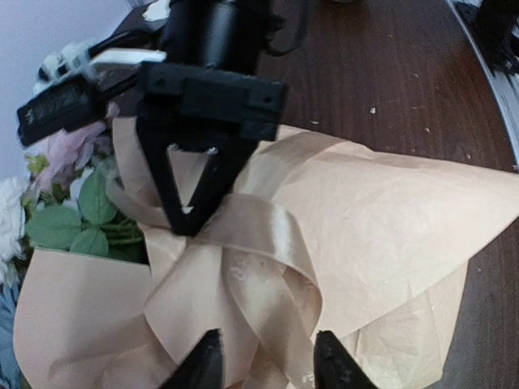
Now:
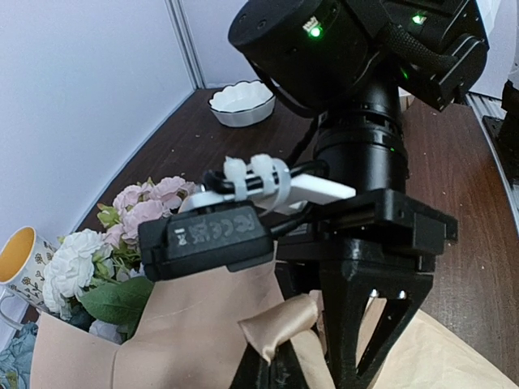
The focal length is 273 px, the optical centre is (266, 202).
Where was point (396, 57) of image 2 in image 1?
out of view
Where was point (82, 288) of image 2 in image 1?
[19, 240]
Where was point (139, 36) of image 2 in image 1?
out of view
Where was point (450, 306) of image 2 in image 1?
hidden
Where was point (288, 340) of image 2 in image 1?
moved
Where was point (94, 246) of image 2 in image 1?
[20, 190]
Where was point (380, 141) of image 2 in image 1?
out of view
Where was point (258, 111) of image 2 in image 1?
hidden
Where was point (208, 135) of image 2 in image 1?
hidden
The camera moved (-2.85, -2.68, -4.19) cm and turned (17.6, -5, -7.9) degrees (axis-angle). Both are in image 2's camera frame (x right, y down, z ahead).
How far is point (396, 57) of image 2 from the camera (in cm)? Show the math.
Same point in image 1: out of view, so can't triangulate
Estimated depth ≈ 12.9 cm
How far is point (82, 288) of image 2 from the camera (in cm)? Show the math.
Same point in image 1: (19, 240)
Lens distortion: too large to triangulate
Estimated depth ≈ 21.3 cm
